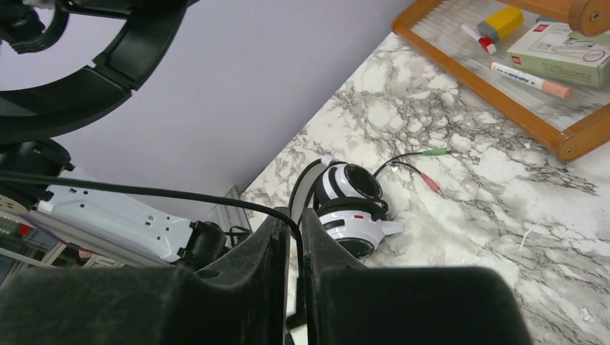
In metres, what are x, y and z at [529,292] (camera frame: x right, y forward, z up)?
(0.213, 0.294, -0.113)

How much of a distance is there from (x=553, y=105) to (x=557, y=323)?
25.0 cm

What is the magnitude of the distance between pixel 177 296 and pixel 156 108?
73.7 centimetres

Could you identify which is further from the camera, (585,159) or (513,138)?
(513,138)

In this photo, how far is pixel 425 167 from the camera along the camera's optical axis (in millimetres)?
457

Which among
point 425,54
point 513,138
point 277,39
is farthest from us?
point 277,39

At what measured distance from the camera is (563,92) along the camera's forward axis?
0.350 m

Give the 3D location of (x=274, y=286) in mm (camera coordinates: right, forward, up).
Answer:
(-9, 88, -32)

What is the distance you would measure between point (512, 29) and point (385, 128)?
0.236 metres

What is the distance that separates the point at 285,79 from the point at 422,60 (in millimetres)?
317

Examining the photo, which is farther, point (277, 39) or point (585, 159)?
point (277, 39)

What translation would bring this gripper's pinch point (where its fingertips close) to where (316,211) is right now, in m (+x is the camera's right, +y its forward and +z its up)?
(0.019, 0.263, -0.030)

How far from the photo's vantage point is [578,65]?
1.082 ft

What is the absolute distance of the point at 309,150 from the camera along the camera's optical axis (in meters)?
0.693

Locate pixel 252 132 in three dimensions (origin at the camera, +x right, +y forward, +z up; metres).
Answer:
(-0.135, 0.785, 0.105)

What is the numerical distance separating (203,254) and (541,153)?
487 millimetres

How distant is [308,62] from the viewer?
2.488ft

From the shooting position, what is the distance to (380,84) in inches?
25.56

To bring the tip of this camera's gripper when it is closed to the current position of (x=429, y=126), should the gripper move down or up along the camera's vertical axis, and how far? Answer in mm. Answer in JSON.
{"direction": "up", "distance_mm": 94}

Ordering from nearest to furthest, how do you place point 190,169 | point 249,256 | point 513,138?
point 249,256, point 513,138, point 190,169

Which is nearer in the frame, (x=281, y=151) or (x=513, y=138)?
(x=513, y=138)

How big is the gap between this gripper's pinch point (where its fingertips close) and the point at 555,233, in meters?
0.300

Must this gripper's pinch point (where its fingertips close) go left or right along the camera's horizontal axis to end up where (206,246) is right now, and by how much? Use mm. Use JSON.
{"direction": "left", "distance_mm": 158}

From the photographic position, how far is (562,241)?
298 millimetres

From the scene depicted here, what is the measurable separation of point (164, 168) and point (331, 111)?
0.419m

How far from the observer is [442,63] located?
0.522m

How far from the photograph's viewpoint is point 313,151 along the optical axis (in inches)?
26.81
